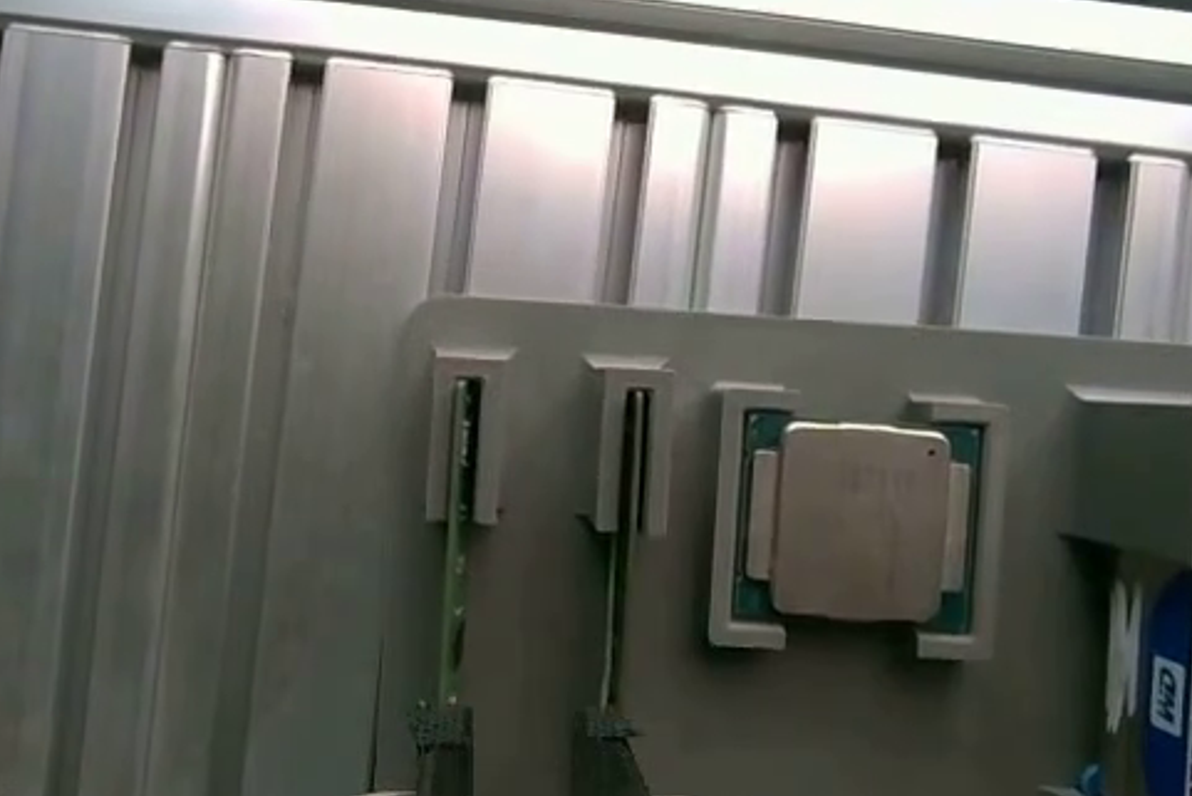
[request] What width must the gripper clear to close on the square silver processor?
[reply] It's about 1.5 inches across.
